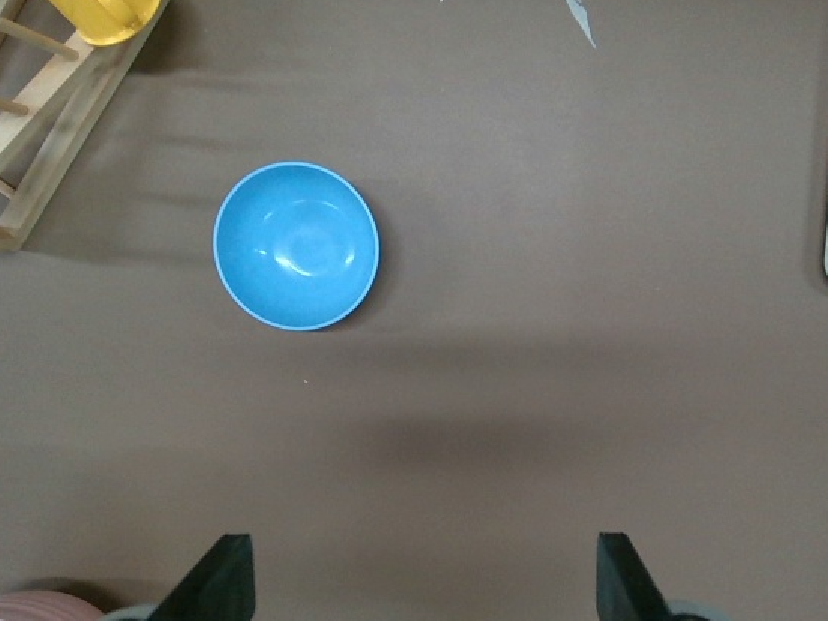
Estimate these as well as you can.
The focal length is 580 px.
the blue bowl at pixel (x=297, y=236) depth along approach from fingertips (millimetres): 352
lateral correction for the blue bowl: left
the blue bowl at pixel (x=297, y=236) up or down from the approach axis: up
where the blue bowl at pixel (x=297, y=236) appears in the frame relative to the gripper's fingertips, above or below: above
